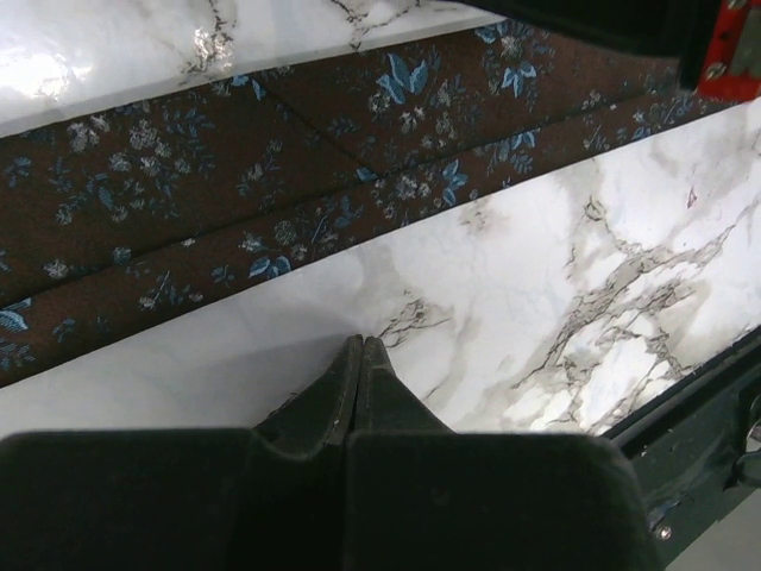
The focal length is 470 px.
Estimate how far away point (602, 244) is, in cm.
19.8
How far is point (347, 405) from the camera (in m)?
0.091
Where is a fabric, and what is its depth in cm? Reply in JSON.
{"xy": [146, 211], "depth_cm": 10.3}
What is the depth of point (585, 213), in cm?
18.8
